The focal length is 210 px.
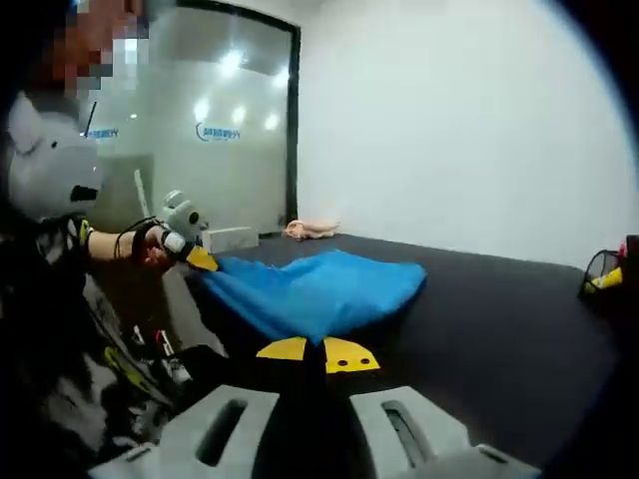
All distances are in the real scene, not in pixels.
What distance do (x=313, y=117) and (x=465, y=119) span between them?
0.807m

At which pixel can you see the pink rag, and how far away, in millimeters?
(310, 230), 846 millimeters

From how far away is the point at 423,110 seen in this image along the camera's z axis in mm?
599

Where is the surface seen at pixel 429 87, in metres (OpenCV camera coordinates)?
(0.416, -0.564, 0.552)

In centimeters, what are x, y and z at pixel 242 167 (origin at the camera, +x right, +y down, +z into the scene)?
(-40.0, -37.5, 101.5)

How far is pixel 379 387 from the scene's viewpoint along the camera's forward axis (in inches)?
2.41

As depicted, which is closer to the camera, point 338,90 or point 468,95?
point 468,95

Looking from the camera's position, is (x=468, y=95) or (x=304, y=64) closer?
(x=468, y=95)

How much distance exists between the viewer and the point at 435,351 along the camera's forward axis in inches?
6.28

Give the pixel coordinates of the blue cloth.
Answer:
[315,289]

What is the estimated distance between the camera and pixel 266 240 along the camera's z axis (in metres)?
0.803

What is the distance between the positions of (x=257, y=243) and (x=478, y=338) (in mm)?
681

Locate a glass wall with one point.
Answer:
(210, 129)

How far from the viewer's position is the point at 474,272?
0.372 meters

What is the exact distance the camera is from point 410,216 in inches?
28.54

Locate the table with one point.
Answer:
(499, 309)

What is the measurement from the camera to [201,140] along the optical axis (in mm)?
834

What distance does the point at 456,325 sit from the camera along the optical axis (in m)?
0.196

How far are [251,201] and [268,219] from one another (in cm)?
14.8

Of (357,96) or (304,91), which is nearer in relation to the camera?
(357,96)

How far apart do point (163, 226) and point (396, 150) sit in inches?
30.69

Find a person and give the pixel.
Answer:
[50,249]
